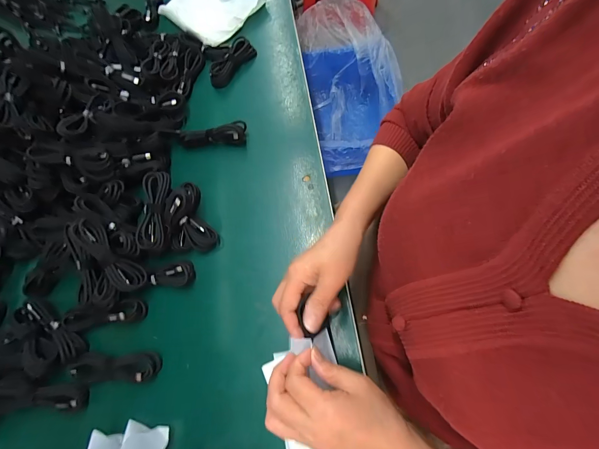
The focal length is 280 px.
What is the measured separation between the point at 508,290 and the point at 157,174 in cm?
41.1

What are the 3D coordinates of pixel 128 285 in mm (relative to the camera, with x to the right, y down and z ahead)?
(-226, 80, 375)

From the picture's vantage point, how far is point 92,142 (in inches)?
17.38

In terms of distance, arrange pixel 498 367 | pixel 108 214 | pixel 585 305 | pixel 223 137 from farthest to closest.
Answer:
pixel 223 137, pixel 108 214, pixel 498 367, pixel 585 305

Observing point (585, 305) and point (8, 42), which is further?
point (8, 42)

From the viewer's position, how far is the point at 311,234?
1.327ft

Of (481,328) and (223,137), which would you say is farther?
(223,137)

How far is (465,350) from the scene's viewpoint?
7.54 inches

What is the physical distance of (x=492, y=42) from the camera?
0.709ft

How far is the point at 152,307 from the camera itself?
39.2 centimetres

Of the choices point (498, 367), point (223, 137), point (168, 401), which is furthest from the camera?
point (223, 137)

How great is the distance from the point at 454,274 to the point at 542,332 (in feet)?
0.191

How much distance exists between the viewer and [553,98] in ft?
0.561

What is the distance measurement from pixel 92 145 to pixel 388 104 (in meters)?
1.086

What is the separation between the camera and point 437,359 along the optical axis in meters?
0.206

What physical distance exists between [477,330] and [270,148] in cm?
38.8

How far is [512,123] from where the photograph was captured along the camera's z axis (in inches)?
7.30

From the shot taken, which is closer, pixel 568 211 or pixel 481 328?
pixel 568 211

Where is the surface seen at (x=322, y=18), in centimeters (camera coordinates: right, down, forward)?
(10.9, -98.5, 135.2)

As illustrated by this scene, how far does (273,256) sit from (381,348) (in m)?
0.183

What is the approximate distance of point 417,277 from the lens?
23.0 centimetres

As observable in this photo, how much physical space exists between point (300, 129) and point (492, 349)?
1.330 ft

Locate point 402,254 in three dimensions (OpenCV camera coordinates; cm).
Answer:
(8.9, 2.6, 24.4)
